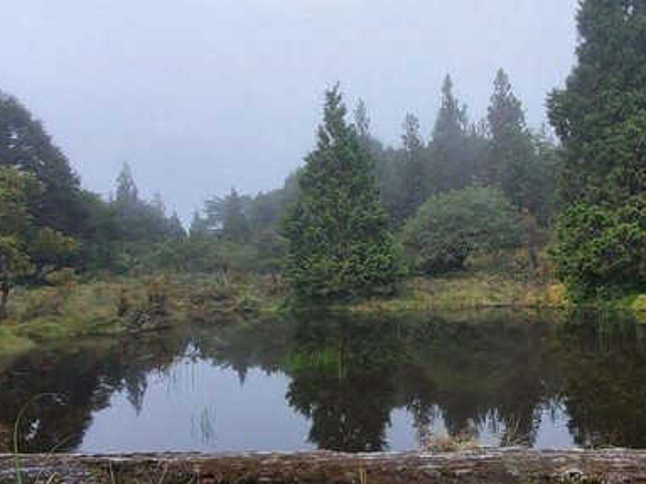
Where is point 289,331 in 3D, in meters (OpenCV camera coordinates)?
(-0.89, 2.83, 18.69)

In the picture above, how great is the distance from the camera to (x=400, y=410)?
750 centimetres

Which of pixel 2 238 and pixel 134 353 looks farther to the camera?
pixel 2 238

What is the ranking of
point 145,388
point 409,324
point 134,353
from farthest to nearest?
point 409,324 > point 134,353 > point 145,388

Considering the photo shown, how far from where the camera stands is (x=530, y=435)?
587cm

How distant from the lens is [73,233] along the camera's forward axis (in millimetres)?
32987

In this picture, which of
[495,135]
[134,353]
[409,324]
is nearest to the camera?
[134,353]

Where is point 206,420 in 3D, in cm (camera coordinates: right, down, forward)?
(-137, 225, 762)

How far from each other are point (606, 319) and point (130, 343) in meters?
13.3

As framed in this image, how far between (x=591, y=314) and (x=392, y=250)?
10.6 meters

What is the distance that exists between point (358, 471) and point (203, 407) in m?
4.89

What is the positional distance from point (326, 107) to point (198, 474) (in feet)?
79.1

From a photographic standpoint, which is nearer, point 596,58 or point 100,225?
point 596,58

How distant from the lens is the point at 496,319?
17.5 meters

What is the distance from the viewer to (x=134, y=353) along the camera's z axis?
1516cm

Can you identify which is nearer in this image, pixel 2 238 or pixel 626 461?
pixel 626 461

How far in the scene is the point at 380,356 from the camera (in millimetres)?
12035

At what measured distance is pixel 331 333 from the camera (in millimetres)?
17262

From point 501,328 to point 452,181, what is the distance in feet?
96.9

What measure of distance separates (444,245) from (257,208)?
33.3 meters

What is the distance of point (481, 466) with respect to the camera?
405cm

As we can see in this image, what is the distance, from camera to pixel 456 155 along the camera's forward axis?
45.7 metres

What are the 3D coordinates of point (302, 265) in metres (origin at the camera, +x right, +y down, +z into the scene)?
(-0.66, 1.09, 26.44)
